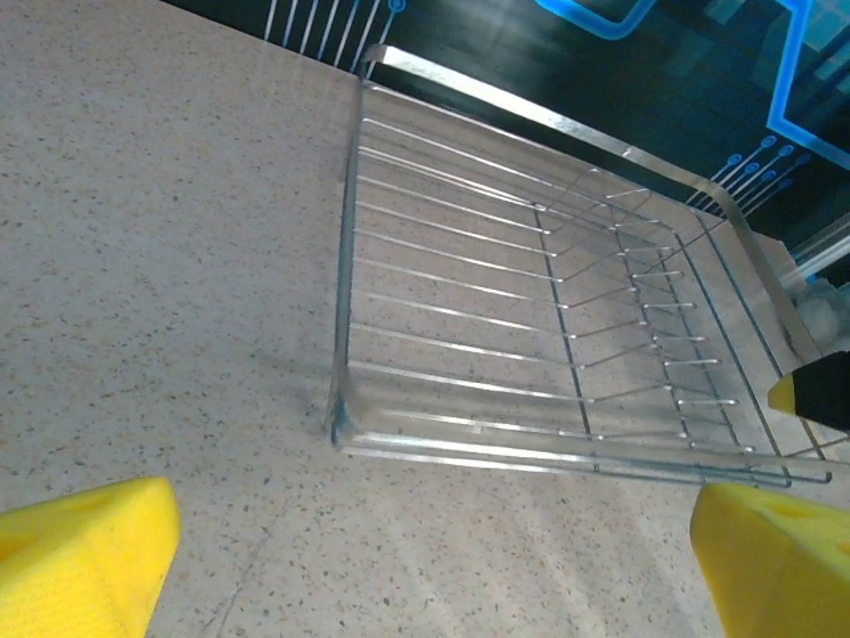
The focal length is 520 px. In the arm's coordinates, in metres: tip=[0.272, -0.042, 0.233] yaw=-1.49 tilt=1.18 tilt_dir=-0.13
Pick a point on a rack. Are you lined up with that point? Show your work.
Rack: pixel (545, 318)
Spot straight below the gripper: (230, 632)
Offset right in the image ≈ 0.223 m
Offset up in the image ≈ 0.267 m
Image right, in the arm's axes = (cos(yaw), sin(yaw)) = (cos(-1.49), sin(-1.49)) = (0.081, -0.997)
Image up, in the arm's axes = (-sin(yaw), cos(yaw)) = (0.997, 0.081)
Move = offset right * image right + offset up * image up = 0.223 * (0.081, -0.997) + 0.267 * (0.997, 0.081) = (0.284, -0.201) m
Goal = tip + move = (0.272, -0.042) + (0.284, -0.201) = (0.556, -0.243) m
Distance to move = sqrt(0.284^2 + (-0.201)^2) = 0.348 m
Lined up (within 0.02 m)? 0.348 >= 0.02, so no
